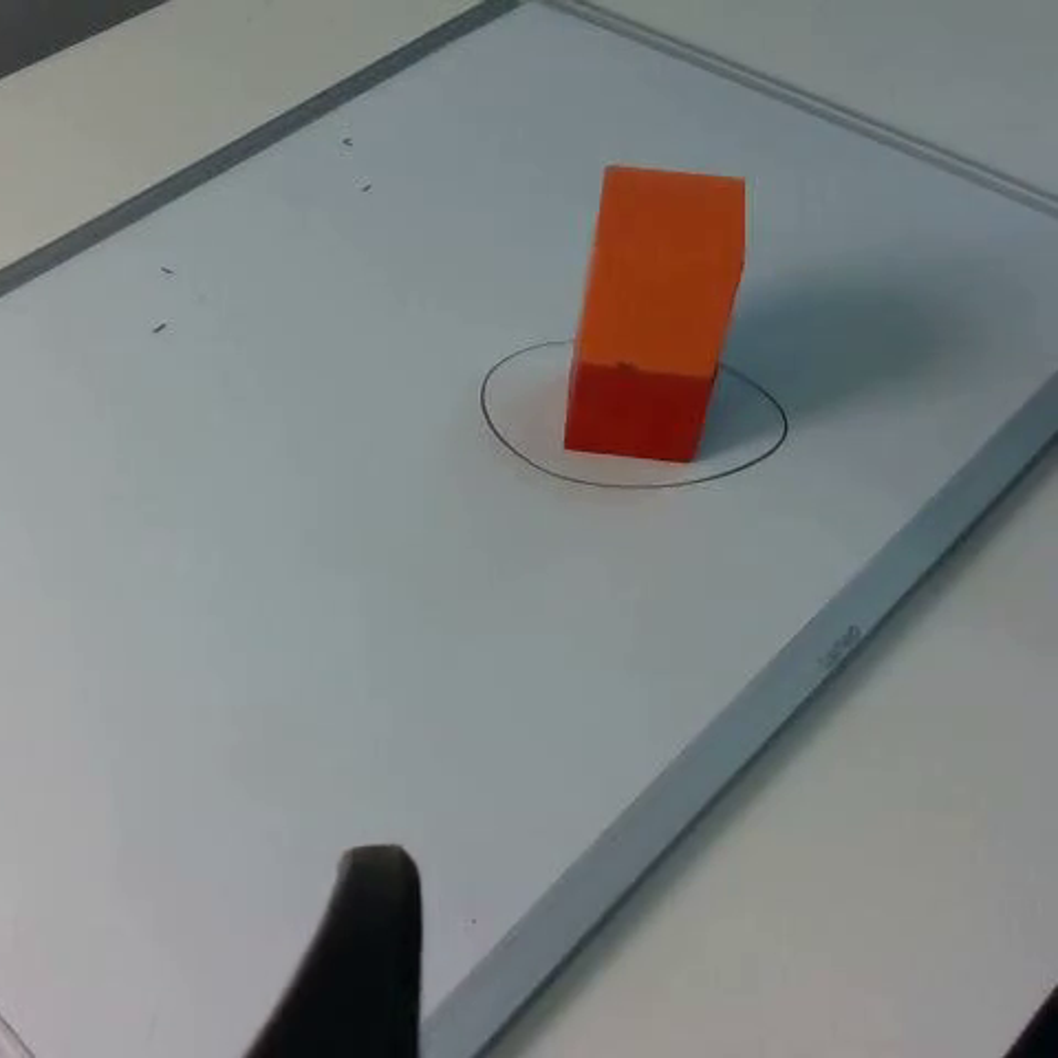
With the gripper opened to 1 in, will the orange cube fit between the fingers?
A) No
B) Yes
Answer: A)
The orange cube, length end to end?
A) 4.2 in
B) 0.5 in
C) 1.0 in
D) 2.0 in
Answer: A)
